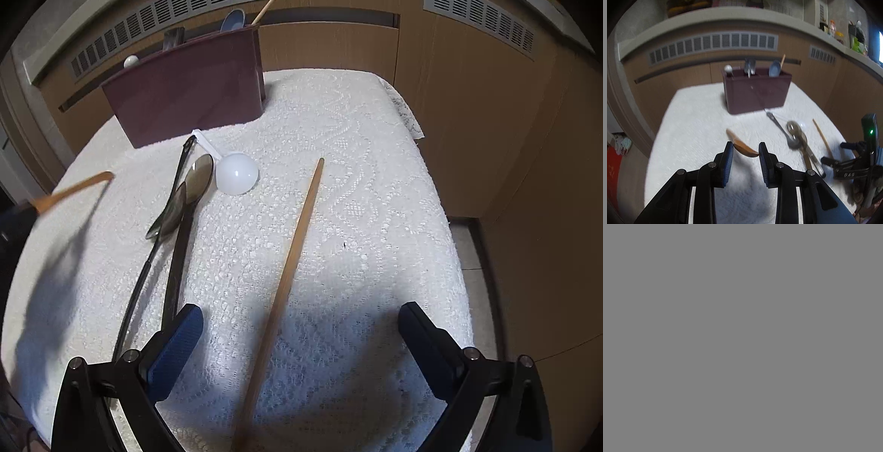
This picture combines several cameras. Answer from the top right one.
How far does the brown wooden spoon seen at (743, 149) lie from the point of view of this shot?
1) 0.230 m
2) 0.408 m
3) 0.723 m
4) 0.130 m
4) 0.130 m
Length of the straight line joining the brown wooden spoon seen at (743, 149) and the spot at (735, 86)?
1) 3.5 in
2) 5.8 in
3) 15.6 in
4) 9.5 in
2) 5.8 in
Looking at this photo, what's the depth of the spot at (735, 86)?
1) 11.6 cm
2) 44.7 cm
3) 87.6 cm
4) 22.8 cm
4) 22.8 cm
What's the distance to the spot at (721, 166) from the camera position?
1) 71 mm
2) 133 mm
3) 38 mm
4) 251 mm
1) 71 mm
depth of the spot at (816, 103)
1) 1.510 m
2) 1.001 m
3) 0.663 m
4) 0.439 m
3) 0.663 m
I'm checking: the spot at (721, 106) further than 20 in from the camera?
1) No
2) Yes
1) No
